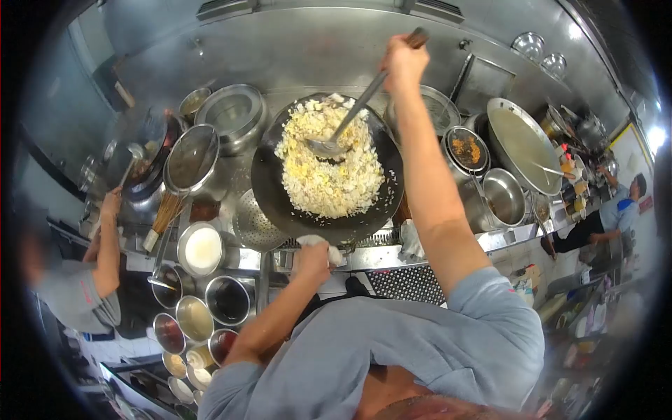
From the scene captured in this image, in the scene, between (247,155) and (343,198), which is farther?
(247,155)

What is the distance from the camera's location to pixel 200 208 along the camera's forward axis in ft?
2.31

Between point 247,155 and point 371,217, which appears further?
point 247,155

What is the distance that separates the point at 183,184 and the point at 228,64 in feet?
2.06

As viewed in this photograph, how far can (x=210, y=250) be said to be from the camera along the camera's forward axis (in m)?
0.60

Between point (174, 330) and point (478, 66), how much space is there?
176.6 centimetres

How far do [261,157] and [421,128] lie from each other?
0.47m

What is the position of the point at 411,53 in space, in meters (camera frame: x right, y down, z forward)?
(0.110, -0.219, 0.284)

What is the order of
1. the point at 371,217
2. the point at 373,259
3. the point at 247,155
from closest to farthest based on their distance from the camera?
the point at 371,217 → the point at 373,259 → the point at 247,155

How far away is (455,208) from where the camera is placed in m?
0.30

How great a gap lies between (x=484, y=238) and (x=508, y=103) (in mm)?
746

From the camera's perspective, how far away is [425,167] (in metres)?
0.31

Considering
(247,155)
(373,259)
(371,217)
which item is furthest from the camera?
(247,155)

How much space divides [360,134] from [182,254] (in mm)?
725

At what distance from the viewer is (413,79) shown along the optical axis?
298 millimetres

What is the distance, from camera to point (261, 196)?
1.817ft

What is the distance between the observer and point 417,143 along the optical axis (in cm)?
31.6

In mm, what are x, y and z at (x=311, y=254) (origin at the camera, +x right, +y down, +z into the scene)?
(-69, 141, 448)

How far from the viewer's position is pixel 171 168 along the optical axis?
0.57 metres

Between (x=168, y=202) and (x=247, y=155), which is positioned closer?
(x=168, y=202)

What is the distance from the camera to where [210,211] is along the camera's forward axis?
711 millimetres

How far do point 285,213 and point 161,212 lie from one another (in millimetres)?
573

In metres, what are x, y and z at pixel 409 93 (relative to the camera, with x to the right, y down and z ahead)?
(0.103, -0.152, 0.304)
